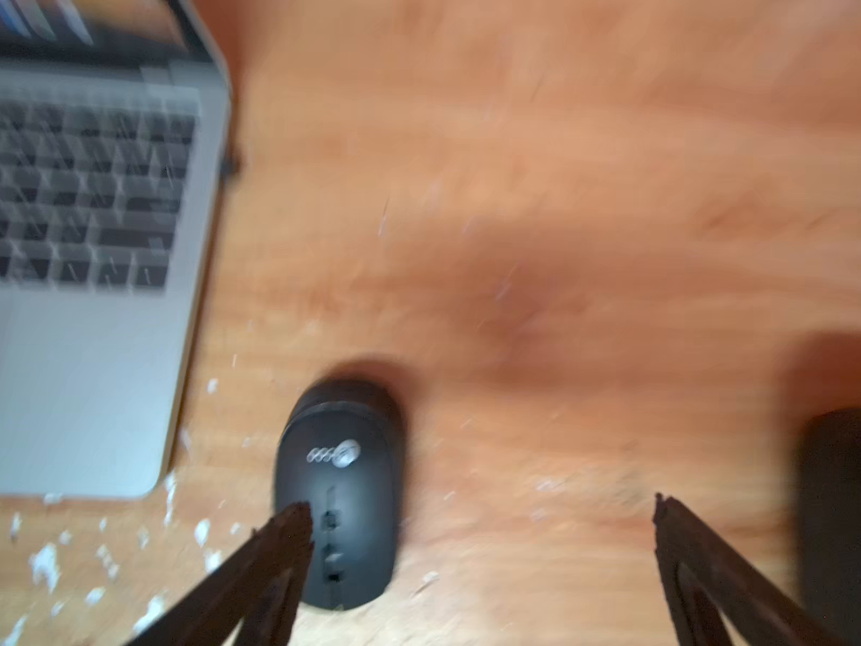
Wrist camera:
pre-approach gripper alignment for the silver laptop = 233 millimetres left / 107 millimetres up
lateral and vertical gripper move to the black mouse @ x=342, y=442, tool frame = 65 millimetres left / 32 millimetres down
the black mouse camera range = 162 millimetres
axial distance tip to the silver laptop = 191 millimetres
